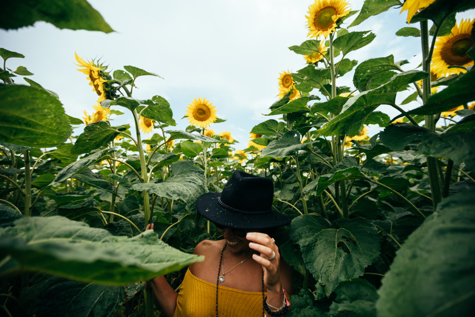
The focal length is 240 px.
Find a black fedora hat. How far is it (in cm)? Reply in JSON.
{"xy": [242, 203], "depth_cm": 92.6}
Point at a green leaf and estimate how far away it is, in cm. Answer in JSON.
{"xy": [368, 104], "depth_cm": 73.1}
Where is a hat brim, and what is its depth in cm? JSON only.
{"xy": [235, 217], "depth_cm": 89.8}
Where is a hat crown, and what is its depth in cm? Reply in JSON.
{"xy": [248, 193], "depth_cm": 93.1}
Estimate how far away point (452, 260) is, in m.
0.386
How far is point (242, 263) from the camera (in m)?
1.030
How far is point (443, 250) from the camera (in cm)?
39.9
